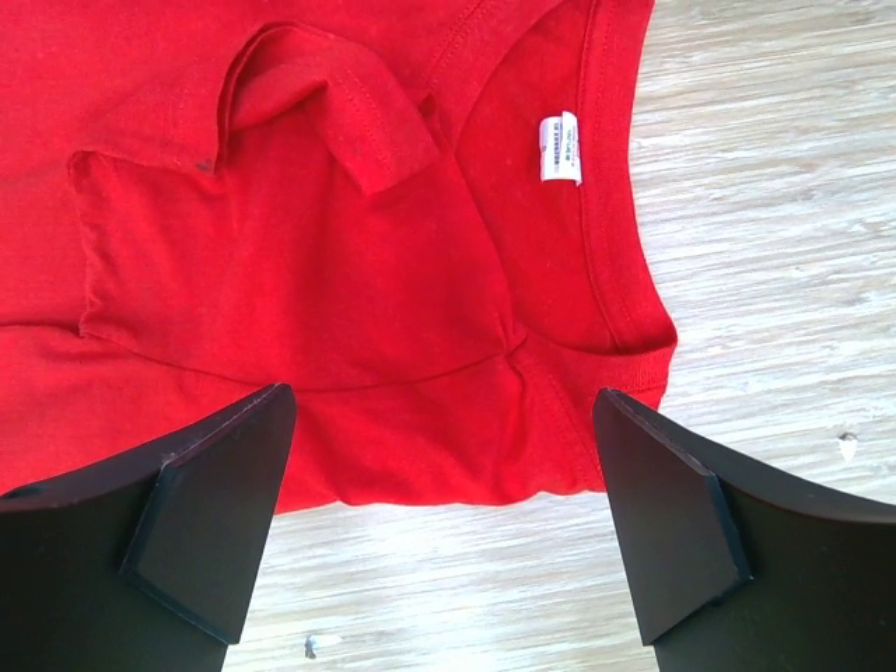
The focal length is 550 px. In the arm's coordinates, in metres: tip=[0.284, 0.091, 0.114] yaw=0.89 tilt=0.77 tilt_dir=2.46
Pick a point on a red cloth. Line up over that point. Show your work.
Red cloth: pixel (256, 195)
Where the gripper would land: (444, 354)
Gap right in the image ≈ -0.080 m
Gap up in the image ≈ 0.068 m
Image right, in the arm's axes = (cos(yaw), sin(yaw)) = (cos(0.89), sin(0.89)) = (0.629, 0.777)
Image up, in the arm's axes = (-sin(yaw), cos(yaw)) = (-0.777, 0.629)
Move = gap right × image right + gap up × image up = -0.080 × (0.629, 0.777) + 0.068 × (-0.777, 0.629) = (-0.103, -0.019) m
Goal = tip + move = (0.284, 0.091) + (-0.103, -0.019) = (0.181, 0.072) m
Length of the move = √((-0.103)² + (-0.019)²) = 0.105 m
Lined up to begin with (within 0.02 m)? 0.105 ≥ 0.02, so no
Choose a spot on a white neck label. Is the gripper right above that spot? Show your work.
White neck label: pixel (557, 132)
Where the gripper would land: (444, 354)
Gap right in the image ≈ 0.046 m
Gap up in the image ≈ 0.094 m
Image right, in the arm's axes = (cos(yaw), sin(yaw)) = (cos(0.89), sin(0.89)) = (0.629, 0.777)
Image up, in the arm's axes = (-sin(yaw), cos(yaw)) = (-0.777, 0.629)
Move = gap right × image right + gap up × image up = 0.046 × (0.629, 0.777) + 0.094 × (-0.777, 0.629) = (-0.044, 0.095) m
Goal = tip + move = (0.284, 0.091) + (-0.044, 0.095) = (0.240, 0.186) m
Length of the move = √((-0.044)² + 0.095²) = 0.105 m
Lined up (within 0.02 m)? 0.105 ≥ 0.02, so no
